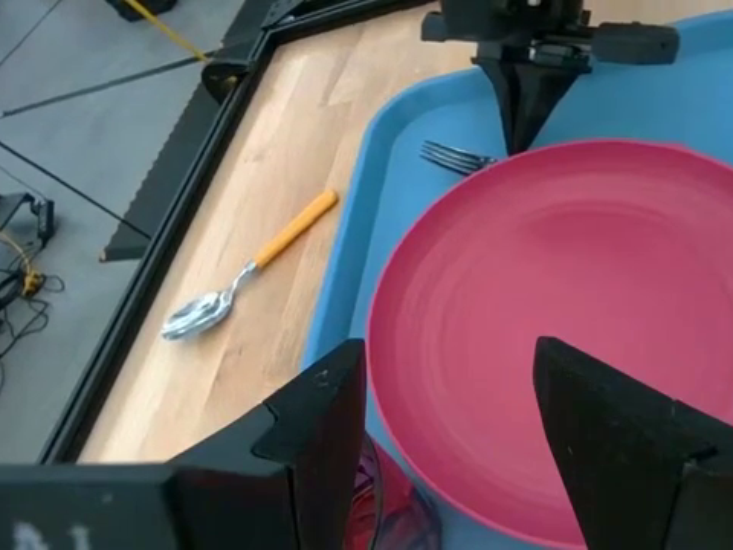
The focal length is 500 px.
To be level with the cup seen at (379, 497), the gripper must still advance 5.1 centimetres.
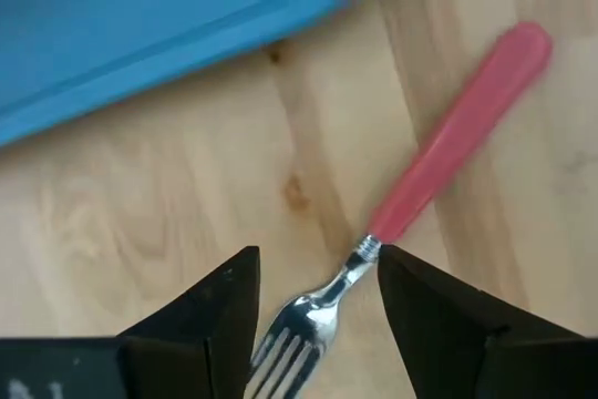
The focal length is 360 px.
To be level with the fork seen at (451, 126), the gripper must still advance 5.4 centimetres.
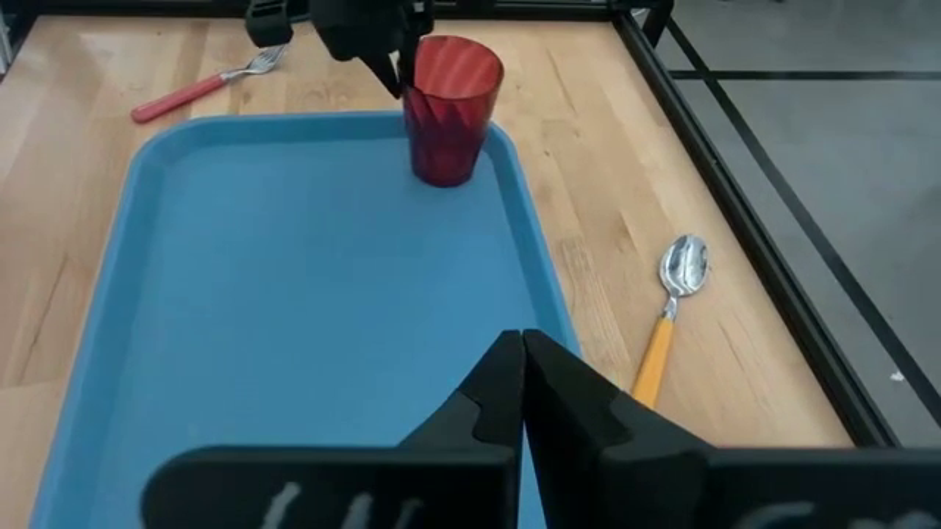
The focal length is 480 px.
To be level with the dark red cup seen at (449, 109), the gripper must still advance 29.1 centimetres.
